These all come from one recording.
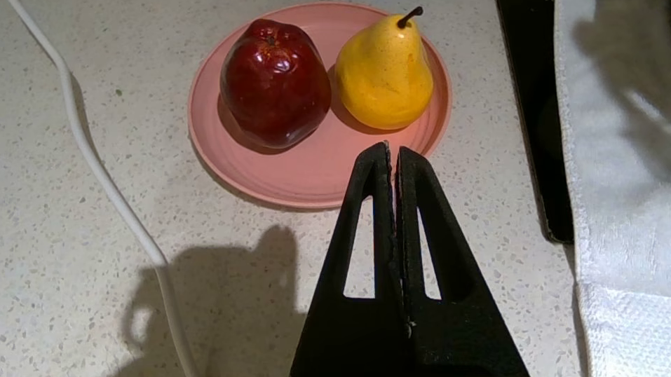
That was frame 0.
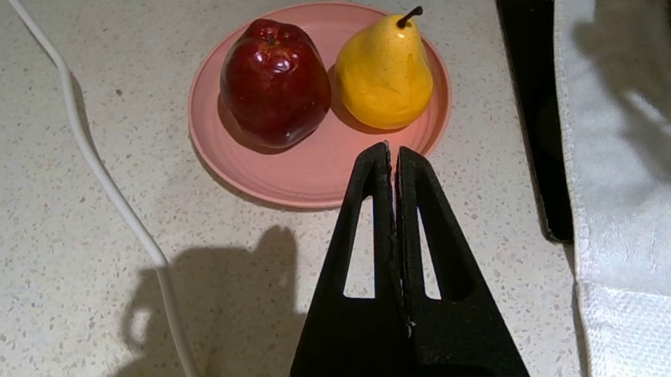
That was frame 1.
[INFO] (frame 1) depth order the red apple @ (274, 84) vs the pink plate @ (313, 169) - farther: The pink plate
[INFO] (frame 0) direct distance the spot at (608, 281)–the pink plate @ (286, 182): 217 millimeters
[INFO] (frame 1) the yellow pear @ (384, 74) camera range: 310 millimeters
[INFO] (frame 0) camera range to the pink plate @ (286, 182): 327 millimeters
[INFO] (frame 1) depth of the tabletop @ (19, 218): 328 millimeters
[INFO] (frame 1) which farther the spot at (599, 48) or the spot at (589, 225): The spot at (599, 48)
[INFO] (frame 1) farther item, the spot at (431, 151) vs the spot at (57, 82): The spot at (57, 82)
